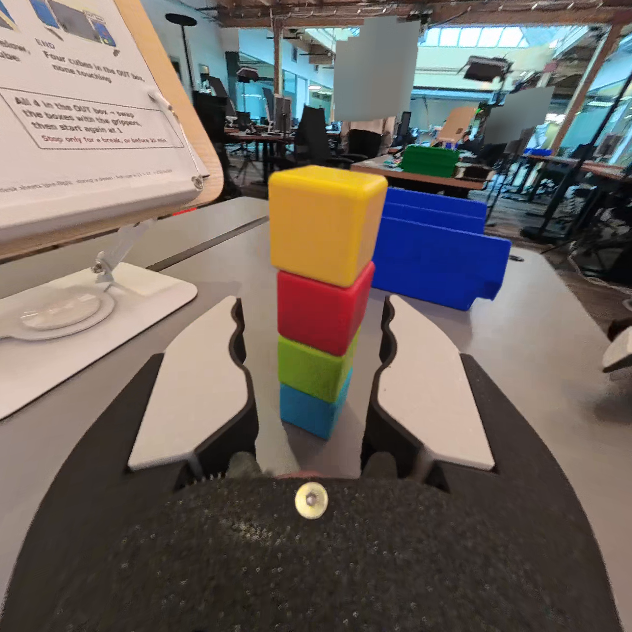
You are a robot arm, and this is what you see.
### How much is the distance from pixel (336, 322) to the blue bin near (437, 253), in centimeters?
24.6

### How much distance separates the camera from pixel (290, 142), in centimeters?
297.0

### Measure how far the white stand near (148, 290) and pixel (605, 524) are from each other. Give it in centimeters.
44.7

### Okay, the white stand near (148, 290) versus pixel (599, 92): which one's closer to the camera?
white stand near (148, 290)

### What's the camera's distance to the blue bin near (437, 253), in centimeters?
31.8

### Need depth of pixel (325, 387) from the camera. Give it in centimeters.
16.0

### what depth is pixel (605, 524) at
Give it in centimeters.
16.4

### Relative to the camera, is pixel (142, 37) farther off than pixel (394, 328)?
Yes.

